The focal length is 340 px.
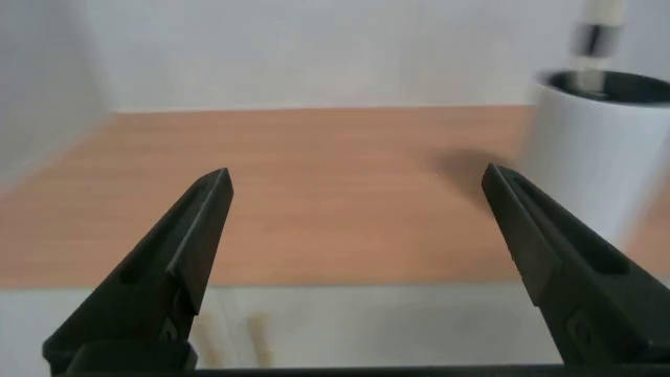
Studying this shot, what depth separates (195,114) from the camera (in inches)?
34.41

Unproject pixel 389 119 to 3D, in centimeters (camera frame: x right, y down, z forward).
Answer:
(13.1, -17.7, 82.7)

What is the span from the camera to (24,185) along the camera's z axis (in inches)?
23.61

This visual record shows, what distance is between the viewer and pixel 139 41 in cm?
80.5

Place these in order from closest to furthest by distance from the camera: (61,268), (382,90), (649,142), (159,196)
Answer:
(649,142)
(61,268)
(159,196)
(382,90)

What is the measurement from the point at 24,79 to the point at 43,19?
14.2 cm

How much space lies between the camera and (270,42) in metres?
0.821

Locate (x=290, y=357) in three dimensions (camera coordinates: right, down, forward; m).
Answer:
(-0.069, 0.252, 0.528)

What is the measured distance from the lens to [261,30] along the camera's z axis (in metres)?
0.806

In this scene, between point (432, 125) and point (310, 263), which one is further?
point (432, 125)

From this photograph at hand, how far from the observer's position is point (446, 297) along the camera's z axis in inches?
17.81

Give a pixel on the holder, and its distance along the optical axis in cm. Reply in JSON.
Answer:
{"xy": [606, 147], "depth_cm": 35.8}

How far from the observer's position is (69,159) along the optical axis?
680mm

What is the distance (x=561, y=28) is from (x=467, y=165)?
51.2 cm

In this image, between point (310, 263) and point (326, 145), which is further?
point (326, 145)

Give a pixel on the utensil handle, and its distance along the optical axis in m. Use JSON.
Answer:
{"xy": [600, 30], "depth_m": 0.344}

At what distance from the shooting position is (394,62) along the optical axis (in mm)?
862

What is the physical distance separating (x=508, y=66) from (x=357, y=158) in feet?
1.725

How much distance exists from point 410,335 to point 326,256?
18.9 centimetres
